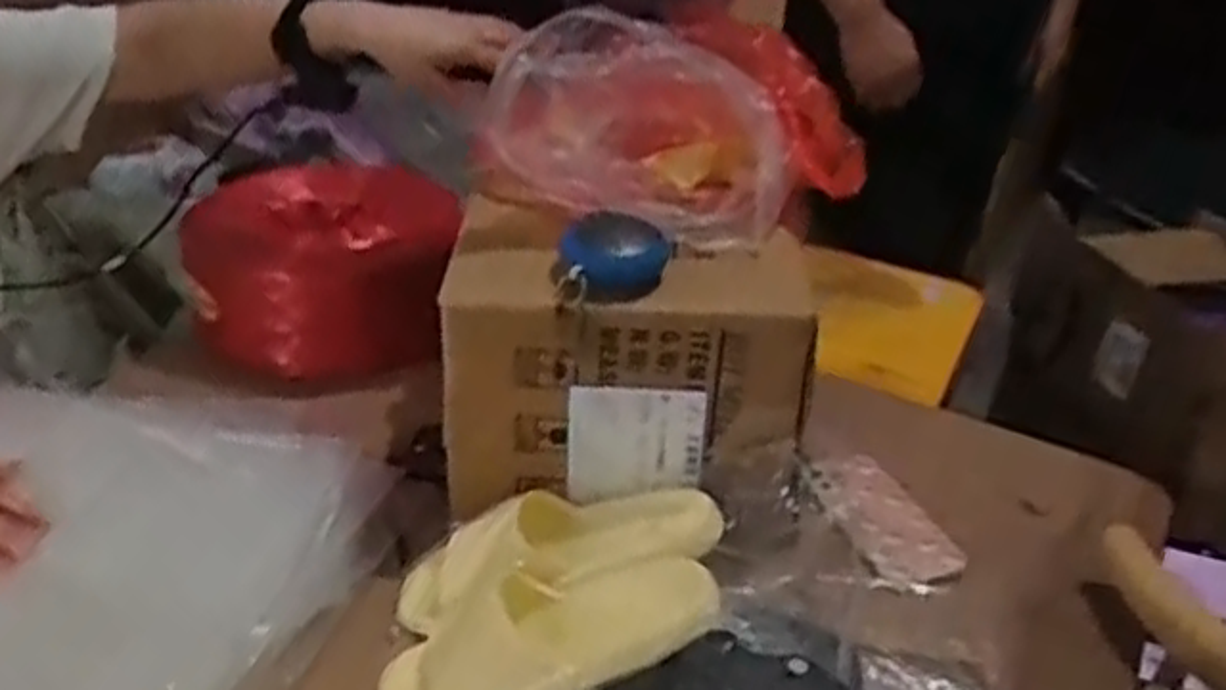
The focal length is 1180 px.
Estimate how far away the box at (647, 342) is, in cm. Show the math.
Endpoints: (441, 347), (816, 347)
Physical size ≈ 30.7 cm
Size in the image = 816 - 441 = 375 px
Depth = focal length · physical size / size in the image = 1180 · 30.7 / 375 = 96.6 cm
